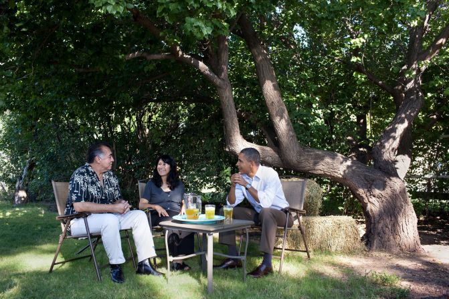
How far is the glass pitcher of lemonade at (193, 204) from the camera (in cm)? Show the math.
Opposite edges: (192, 192), (192, 219)
True span ~ 23.9 cm
Span in the image = 219 - 192 = 27 px
Focal length ~ 460 px
Distance from the camera = focal length * true span / span in the image = 460 * 23.9 / 27 = 407.2 cm
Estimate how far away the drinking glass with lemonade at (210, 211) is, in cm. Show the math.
Opposite edges: (209, 204), (209, 219)
True span ~ 13.4 cm
Span in the image = 219 - 204 = 15 px
Distance from the camera = focal length * true span / span in the image = 460 * 13.4 / 15 = 410.9 cm
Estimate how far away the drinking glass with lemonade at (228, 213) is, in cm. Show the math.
Opposite edges: (228, 205), (228, 224)
True span ~ 16.7 cm
Span in the image = 224 - 205 = 19 px
Distance from the camera = focal length * true span / span in the image = 460 * 16.7 / 19 = 404.3 cm
